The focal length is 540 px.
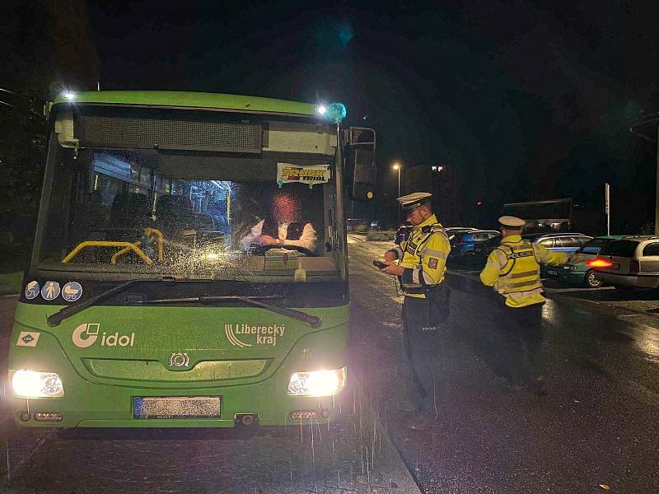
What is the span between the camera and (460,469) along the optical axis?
3.76 m

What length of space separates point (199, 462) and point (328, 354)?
1276mm

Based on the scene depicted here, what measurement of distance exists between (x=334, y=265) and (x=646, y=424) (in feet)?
10.6

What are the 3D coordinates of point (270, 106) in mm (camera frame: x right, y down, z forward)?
(-430, -1024, 3922)

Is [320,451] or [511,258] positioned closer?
[320,451]

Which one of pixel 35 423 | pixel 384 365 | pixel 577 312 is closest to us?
pixel 35 423

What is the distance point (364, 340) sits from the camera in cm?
813

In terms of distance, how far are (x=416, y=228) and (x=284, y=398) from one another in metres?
2.12

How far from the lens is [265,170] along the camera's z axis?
13.1 ft

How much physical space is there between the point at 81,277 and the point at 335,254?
1685mm

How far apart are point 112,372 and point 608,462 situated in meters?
3.53

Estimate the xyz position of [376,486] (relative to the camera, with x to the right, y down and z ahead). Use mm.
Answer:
(303, 1557, 3500)

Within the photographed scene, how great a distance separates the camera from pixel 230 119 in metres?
3.86

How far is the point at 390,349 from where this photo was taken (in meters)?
7.52

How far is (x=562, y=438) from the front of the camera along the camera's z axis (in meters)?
4.39

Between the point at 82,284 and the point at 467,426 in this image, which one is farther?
the point at 467,426

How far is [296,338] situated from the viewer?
3.41 metres

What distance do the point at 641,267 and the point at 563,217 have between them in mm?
27356

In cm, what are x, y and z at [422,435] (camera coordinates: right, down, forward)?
(76, 155, 440)

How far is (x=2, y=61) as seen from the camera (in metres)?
15.1

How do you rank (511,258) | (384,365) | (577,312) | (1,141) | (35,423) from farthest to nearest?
1. (1,141)
2. (577,312)
3. (384,365)
4. (511,258)
5. (35,423)

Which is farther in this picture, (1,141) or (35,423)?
(1,141)

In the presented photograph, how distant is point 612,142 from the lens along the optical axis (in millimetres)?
34938
